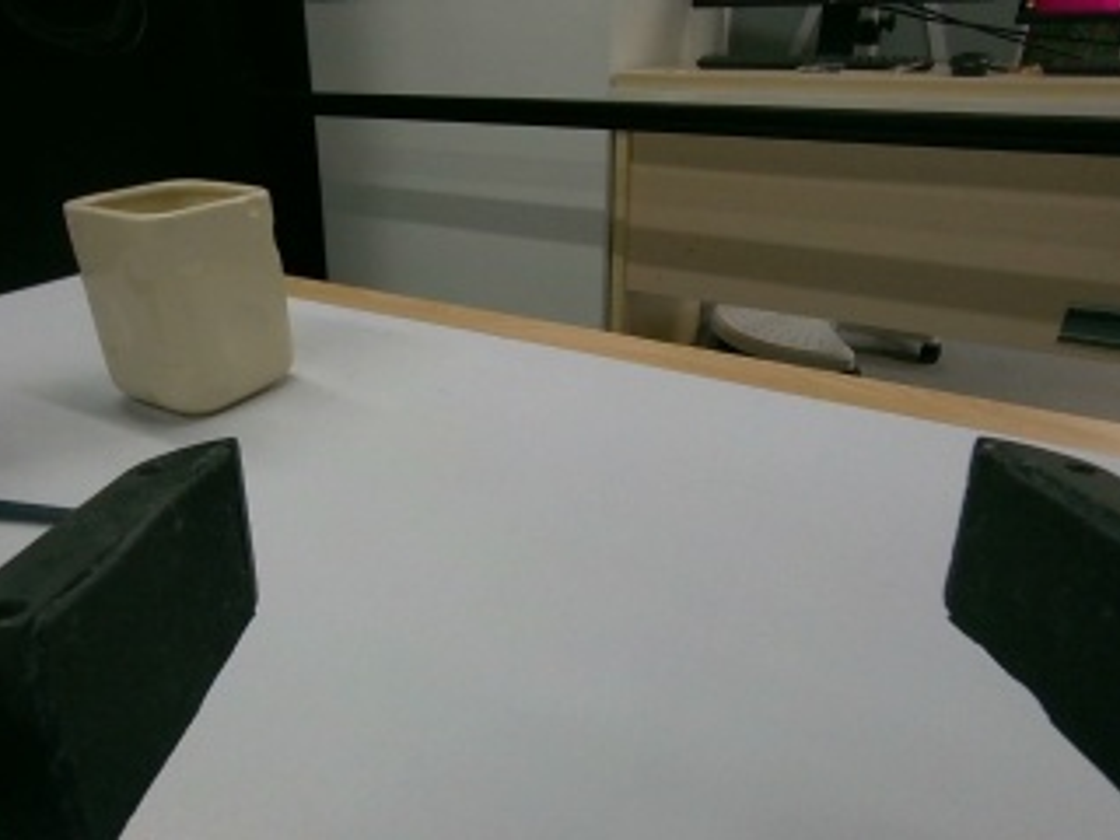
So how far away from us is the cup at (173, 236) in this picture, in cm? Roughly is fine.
35

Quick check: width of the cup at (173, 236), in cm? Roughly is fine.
10

